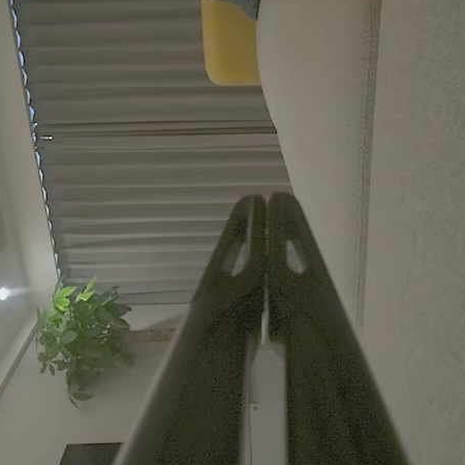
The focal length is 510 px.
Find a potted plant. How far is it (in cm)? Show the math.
Location: (82, 334)
Endpoints: (40, 368), (118, 302)
Span in the image = √((118 - 40)² + (368 - 302)²) = 102 px
Real span ≈ 71.9 cm
Depth = focal length · real span / span in the image = 510 · 71.9 / 102 = 359.5 cm
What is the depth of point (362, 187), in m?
0.676
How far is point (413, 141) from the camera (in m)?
0.311
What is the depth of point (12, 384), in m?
3.679
